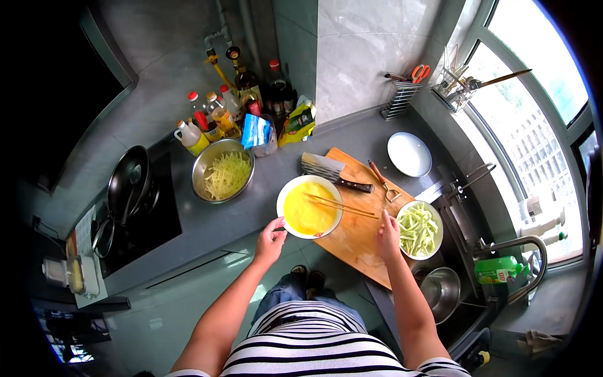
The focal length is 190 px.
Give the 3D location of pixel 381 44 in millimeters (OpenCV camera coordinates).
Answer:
(230, -475, 440)

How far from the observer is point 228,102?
0.61m

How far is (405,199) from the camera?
2.096 feet

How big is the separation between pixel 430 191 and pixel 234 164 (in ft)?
2.52

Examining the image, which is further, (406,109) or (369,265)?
(406,109)

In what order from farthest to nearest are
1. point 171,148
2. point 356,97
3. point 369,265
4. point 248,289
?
point 171,148 → point 356,97 → point 369,265 → point 248,289

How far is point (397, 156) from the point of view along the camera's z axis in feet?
2.21

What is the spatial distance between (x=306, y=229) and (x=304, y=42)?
1.852 ft

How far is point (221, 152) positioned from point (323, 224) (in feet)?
1.46

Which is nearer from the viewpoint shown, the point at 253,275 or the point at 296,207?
the point at 253,275

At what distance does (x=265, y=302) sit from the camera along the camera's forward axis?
57.8 centimetres

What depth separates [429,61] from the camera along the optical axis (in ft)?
1.72

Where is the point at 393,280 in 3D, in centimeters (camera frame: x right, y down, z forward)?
(21.1, 20.9, 41.2)

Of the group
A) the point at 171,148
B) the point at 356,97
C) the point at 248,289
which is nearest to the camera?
the point at 248,289

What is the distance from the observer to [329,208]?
60.8 cm

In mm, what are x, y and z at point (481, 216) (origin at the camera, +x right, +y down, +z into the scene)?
(782, 96, 607)

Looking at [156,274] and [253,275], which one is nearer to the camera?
[253,275]

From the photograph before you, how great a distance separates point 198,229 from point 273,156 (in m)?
0.40

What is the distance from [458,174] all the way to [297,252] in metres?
1.14

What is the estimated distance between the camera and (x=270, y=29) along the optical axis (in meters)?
0.54

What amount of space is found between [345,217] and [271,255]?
283 mm

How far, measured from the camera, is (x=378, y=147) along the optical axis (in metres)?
0.73

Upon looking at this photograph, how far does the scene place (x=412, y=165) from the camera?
67.3 cm
